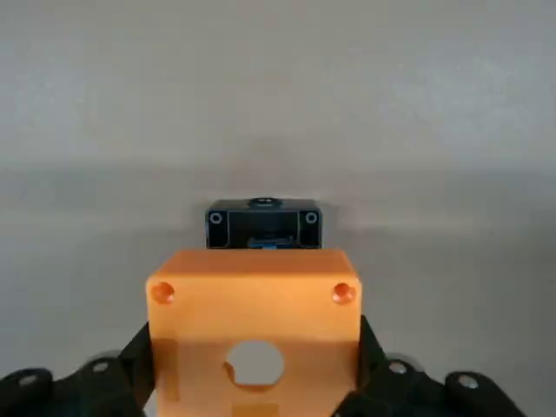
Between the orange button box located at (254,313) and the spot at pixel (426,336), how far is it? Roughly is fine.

19 cm

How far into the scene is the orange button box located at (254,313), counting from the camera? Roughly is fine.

12 cm

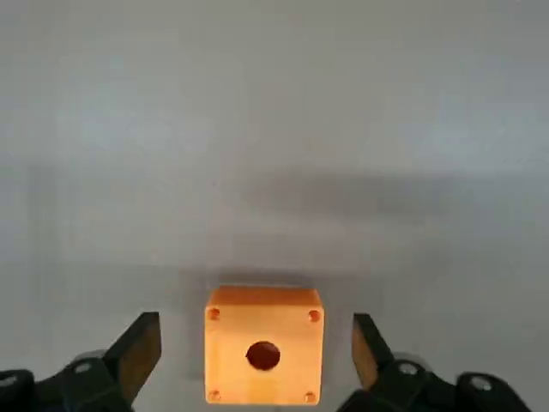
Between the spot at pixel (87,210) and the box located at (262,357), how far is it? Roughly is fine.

16 cm

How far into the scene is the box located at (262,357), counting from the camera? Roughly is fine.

22 cm

